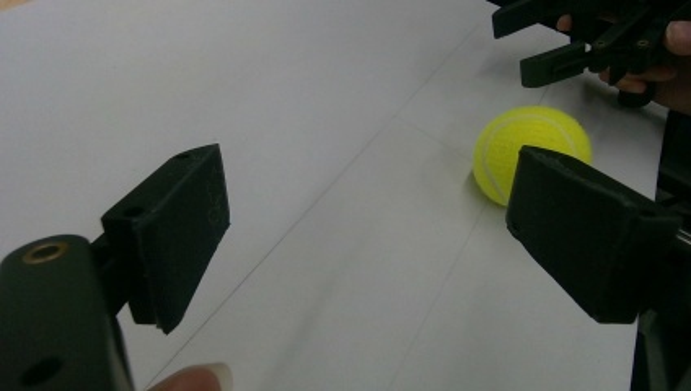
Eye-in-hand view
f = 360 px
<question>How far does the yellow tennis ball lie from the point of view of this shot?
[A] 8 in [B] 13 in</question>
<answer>A</answer>
